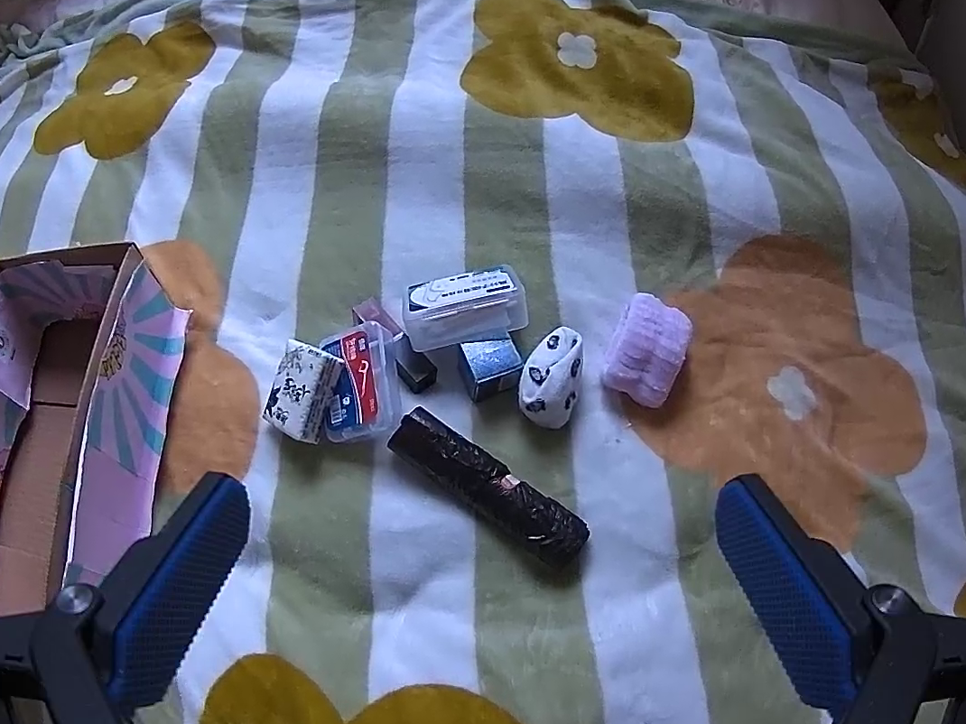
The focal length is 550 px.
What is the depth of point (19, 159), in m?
0.493
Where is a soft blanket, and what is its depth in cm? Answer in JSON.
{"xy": [660, 610], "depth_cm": 31.3}
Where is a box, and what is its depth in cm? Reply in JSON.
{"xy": [45, 429], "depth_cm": 36.8}
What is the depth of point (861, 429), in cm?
37.2
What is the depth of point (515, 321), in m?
0.391
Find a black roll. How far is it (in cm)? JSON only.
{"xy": [488, 488], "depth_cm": 35.0}
